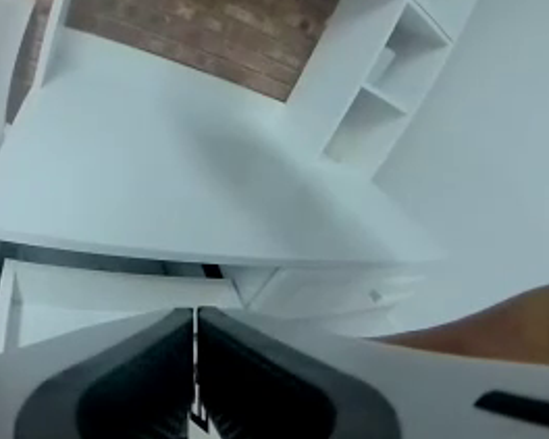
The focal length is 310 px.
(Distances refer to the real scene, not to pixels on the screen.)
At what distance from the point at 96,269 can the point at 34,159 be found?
189mm

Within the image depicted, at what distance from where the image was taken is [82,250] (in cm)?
28.0

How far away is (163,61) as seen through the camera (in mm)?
692

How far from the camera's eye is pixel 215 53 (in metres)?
0.815

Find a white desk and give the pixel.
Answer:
(157,175)

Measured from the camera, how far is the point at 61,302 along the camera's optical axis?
38.1 cm

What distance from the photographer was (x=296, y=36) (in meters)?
0.905

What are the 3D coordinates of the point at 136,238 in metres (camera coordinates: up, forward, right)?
(-0.024, 0.319, -0.146)

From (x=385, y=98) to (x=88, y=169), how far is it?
0.784 meters

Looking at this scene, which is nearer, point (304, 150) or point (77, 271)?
point (77, 271)

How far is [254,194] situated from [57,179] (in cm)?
31.8

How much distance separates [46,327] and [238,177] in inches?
15.14

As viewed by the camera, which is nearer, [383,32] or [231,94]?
[383,32]

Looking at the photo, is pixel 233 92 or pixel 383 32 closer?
pixel 383 32

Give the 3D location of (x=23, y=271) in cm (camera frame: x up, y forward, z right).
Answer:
(-8.0, 32.1, -30.7)

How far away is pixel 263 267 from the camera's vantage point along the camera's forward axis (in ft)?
1.583

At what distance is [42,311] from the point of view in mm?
363

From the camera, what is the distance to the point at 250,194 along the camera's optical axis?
0.532 meters
